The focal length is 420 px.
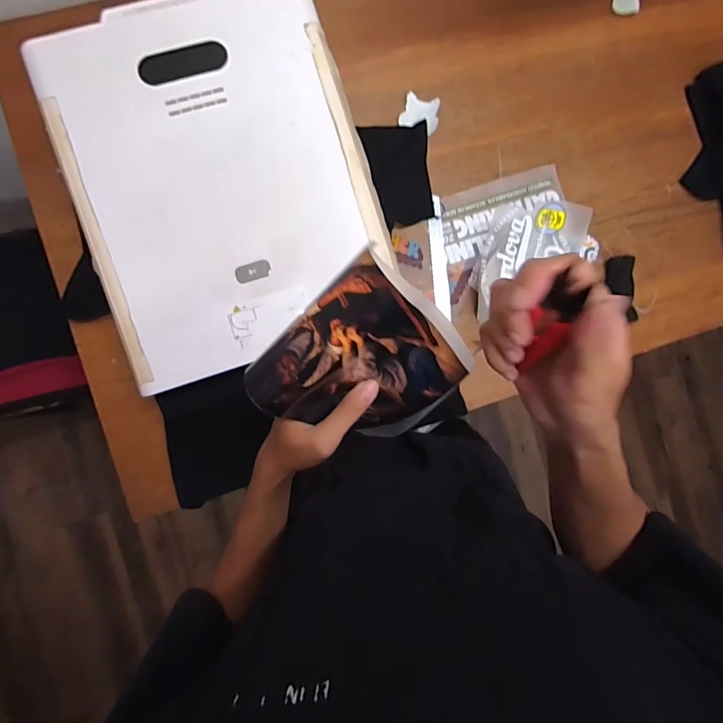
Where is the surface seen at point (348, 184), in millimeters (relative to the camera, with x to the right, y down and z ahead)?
(-19, -255, 608)

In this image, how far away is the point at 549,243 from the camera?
77.4cm

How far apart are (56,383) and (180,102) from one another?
0.944 meters

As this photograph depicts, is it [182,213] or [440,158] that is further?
[440,158]

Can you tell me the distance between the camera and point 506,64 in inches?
32.46

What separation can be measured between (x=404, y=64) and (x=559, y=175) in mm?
365

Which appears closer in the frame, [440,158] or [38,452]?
[440,158]

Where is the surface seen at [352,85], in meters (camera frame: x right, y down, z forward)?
(-0.017, -0.500, 0.765)

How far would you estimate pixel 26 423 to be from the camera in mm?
1419

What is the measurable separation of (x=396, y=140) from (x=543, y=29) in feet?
1.283

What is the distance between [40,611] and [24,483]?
0.425 metres

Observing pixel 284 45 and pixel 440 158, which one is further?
pixel 440 158

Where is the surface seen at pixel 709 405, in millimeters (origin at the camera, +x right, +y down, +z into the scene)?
(1438, 182, 1743)

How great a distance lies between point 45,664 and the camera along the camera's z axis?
1399 mm

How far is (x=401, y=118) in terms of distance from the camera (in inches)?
31.03

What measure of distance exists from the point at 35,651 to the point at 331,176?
1785 mm

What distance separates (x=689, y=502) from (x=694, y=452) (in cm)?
20.2

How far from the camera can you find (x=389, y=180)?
0.790 metres

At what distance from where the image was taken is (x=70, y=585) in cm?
143.2

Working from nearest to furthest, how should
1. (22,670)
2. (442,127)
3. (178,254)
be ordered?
(178,254)
(442,127)
(22,670)

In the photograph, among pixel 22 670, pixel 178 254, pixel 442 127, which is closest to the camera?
pixel 178 254

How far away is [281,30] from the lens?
0.599 m

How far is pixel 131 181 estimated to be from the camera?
578mm
